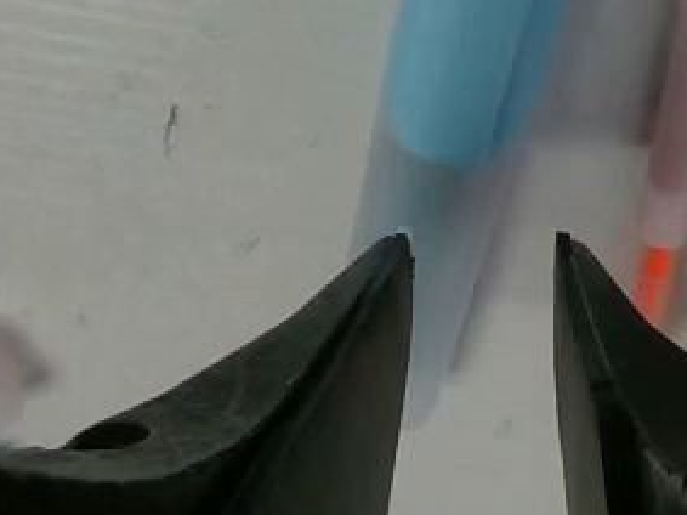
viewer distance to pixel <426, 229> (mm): 177
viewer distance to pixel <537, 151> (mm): 163
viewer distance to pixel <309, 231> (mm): 183
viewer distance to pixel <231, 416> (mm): 86
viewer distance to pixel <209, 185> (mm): 178
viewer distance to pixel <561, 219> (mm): 173
